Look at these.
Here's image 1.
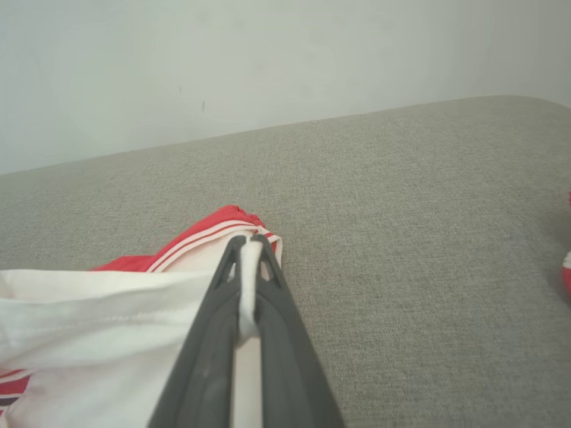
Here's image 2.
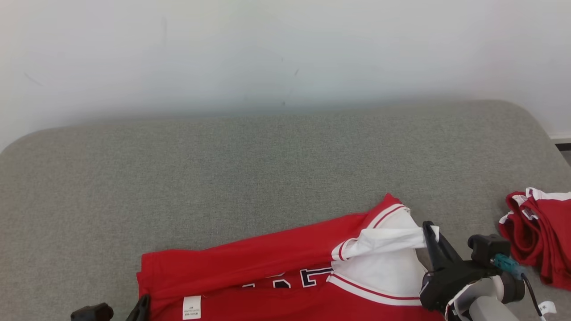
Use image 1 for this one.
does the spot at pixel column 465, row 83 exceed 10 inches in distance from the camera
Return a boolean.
true
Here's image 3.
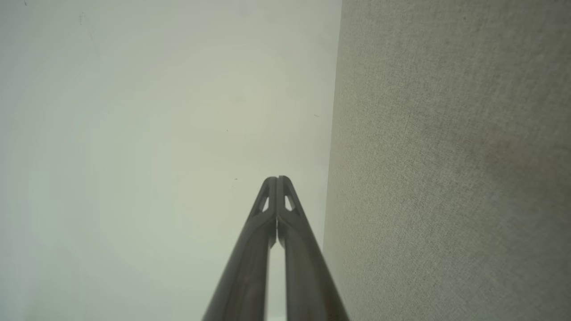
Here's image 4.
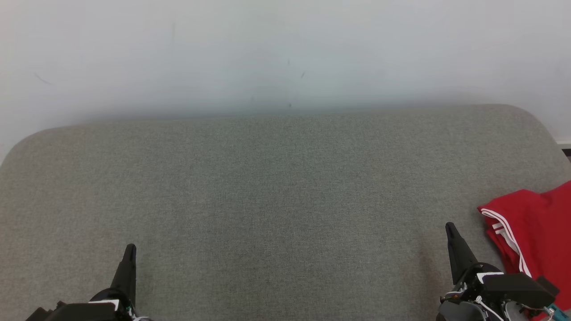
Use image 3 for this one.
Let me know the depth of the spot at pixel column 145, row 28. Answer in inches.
12.5 inches
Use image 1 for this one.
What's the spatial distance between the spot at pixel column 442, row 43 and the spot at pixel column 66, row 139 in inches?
27.8 inches
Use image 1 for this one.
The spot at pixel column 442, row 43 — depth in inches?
19.5 inches
